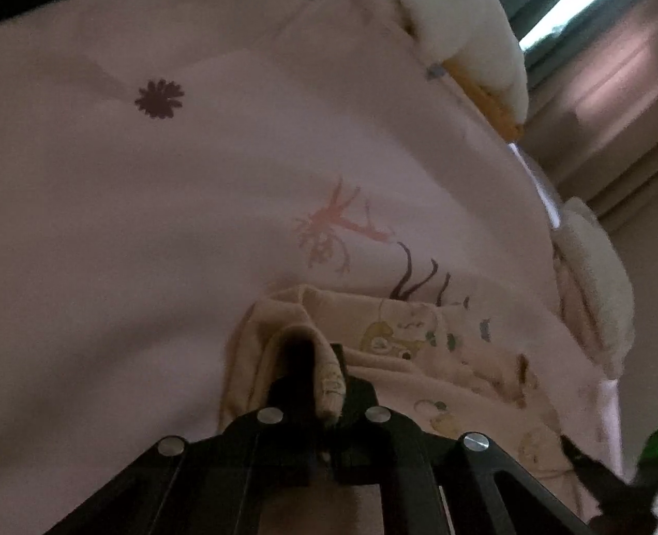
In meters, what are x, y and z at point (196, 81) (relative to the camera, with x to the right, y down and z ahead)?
(-0.074, -0.104, 0.142)

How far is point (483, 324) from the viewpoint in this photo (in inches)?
7.84

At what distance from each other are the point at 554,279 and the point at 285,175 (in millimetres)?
416

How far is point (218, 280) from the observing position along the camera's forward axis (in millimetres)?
97

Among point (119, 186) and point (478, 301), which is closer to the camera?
point (119, 186)

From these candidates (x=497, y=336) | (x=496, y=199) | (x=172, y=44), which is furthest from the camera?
(x=496, y=199)

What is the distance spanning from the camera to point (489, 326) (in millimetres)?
203

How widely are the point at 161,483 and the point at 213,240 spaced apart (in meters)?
0.078

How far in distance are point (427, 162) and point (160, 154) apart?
25.9cm

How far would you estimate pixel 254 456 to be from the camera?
0.063 meters

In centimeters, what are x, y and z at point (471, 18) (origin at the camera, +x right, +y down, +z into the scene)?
(18.8, -32.0, 27.8)

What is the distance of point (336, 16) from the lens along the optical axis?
267 millimetres

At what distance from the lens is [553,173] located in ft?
3.038

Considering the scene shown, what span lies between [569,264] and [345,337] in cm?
43.5

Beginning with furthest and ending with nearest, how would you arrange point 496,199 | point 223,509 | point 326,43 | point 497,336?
point 496,199 → point 326,43 → point 497,336 → point 223,509

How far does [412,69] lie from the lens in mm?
303

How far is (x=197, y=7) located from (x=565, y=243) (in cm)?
54.7

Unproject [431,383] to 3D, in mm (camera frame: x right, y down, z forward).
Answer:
(48, 54, 134)

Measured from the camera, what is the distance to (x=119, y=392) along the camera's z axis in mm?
61

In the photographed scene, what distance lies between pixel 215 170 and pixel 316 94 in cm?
15.1

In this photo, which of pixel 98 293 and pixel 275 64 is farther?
pixel 275 64

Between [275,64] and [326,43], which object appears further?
[326,43]

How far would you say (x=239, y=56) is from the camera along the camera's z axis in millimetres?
188
